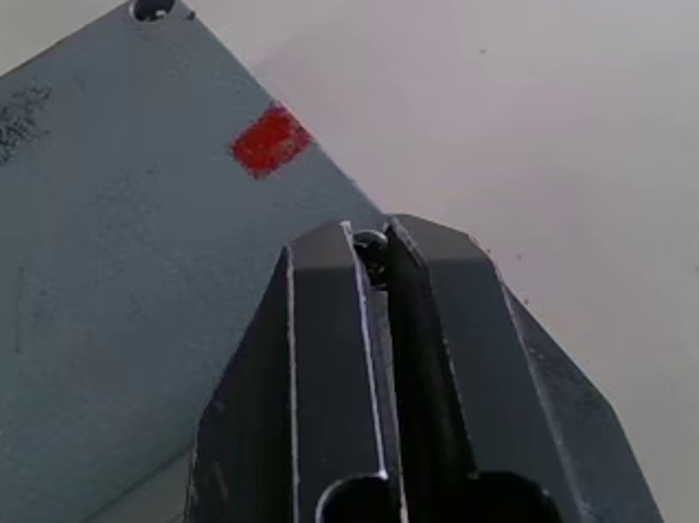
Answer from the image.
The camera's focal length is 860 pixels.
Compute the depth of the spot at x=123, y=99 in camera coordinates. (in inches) It's 5.2in away.
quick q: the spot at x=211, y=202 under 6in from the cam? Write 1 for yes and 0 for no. 1
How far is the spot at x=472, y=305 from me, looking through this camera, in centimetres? Maybe 7.6cm.
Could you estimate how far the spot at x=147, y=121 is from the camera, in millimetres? 129mm.
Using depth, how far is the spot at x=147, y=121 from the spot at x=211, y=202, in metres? Roughly 0.020m.
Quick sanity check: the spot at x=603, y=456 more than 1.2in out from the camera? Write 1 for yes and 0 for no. 1
